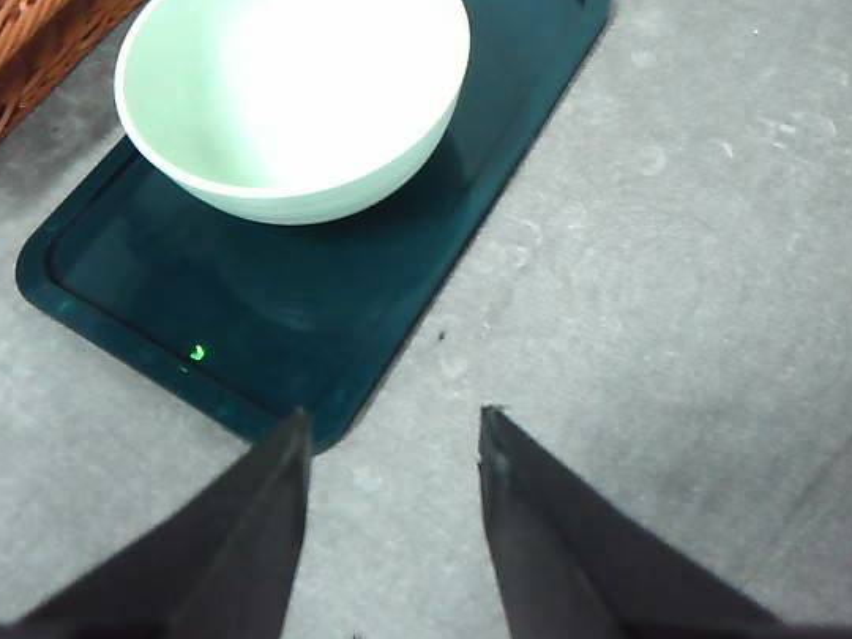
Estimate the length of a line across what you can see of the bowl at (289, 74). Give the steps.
Real size ≈ 12.6 cm
Edge pixels: (137, 18), (447, 121)
Size in pixels = √((447 - 137)² + (121 - 18)²) = 327 px
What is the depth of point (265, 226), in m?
0.30
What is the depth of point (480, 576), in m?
0.23
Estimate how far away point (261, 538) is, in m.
0.09
